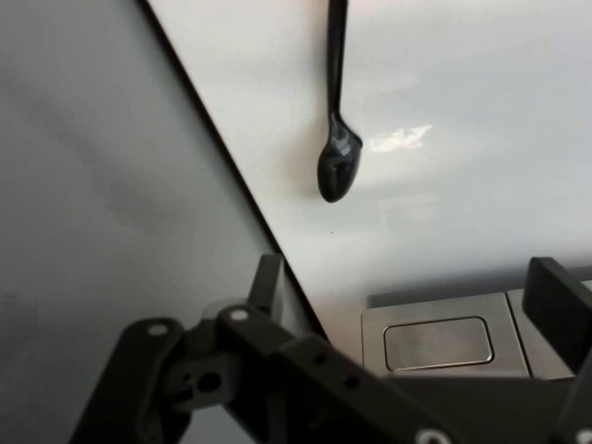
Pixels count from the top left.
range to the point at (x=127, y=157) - 25.9 cm.
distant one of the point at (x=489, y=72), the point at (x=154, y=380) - The point at (x=489, y=72).
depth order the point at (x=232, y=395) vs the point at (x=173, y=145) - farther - The point at (x=173, y=145).
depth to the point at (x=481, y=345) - 27.7 cm.
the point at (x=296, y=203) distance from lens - 28.0 cm.
